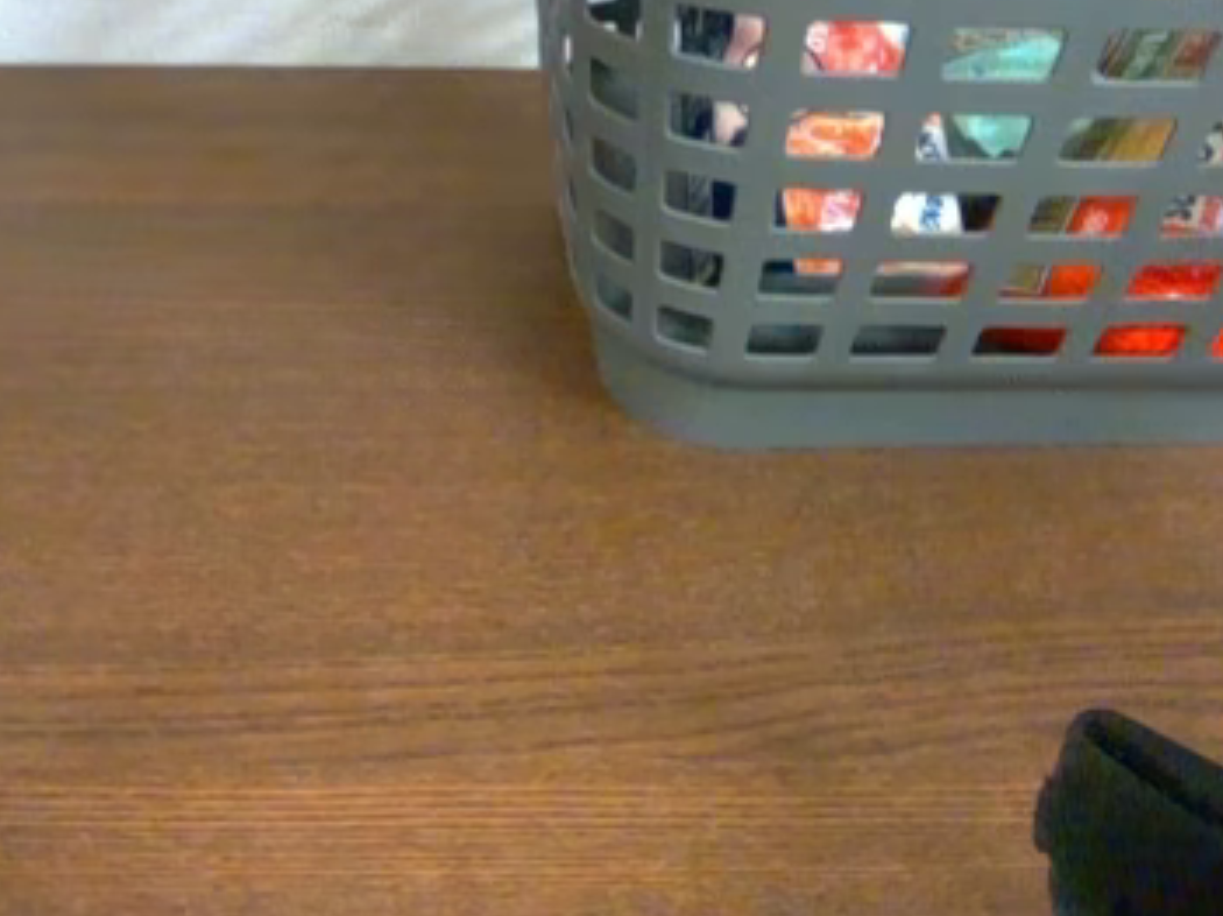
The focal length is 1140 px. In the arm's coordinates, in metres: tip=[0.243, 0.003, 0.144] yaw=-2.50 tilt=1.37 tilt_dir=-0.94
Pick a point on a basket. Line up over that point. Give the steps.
Basket: at (1077, 50)
Where the gripper would land: below the image
Gap right in the image ≈ 0.137 m
Gap up in the image ≈ 0.201 m
Image right, in the arm's axes = (cos(yaw), sin(yaw)) = (cos(-2.50), sin(-2.50)) = (-0.801, -0.598)
Image up, in the arm's axes = (-sin(yaw), cos(yaw)) = (0.598, -0.801)
Move = gap right × image right + gap up × image up = 0.137 × (-0.801, -0.598) + 0.201 × (0.598, -0.801) = (0.010, -0.243) m
New position = tip + move = (0.243, 0.003) + (0.010, -0.243) = (0.253, -0.240) m
Length of the move = √(0.010² + (-0.243)²) = 0.243 m
Lined up to begin with (within 0.02 m)? 0.243 ≥ 0.02, so no
